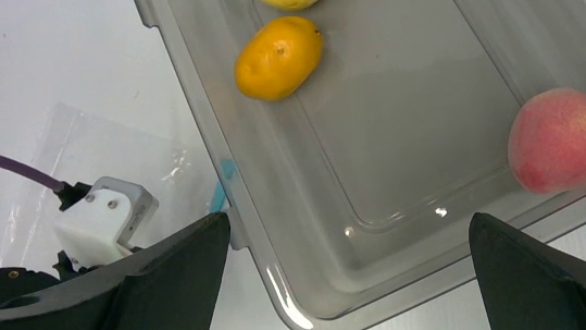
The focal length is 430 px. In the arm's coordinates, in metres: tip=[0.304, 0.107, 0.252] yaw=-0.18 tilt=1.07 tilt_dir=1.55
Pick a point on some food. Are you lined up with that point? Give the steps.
Food: at (563, 138)
Where the gripper would land if lowered vertically: (427, 235)
Error right in the picture: about 0.103 m
Error up in the picture: about 0.061 m
Picture right, in the arm's axes = (cos(yaw), sin(yaw)) = (cos(-0.18), sin(-0.18)) = (0.984, -0.179)
Picture up, in the arm's axes = (-sin(yaw), cos(yaw)) = (0.179, 0.984)
Move = error right * picture right + error up * picture up = 0.103 * (0.984, -0.179) + 0.061 * (0.179, 0.984) = (0.112, 0.042) m
New position = tip + move = (0.304, 0.107) + (0.112, 0.042) = (0.416, 0.149) m
Distance to move = sqrt(0.112^2 + 0.042^2) = 0.120 m
Lined up (within 0.02 m)? 0.120 >= 0.02, so no
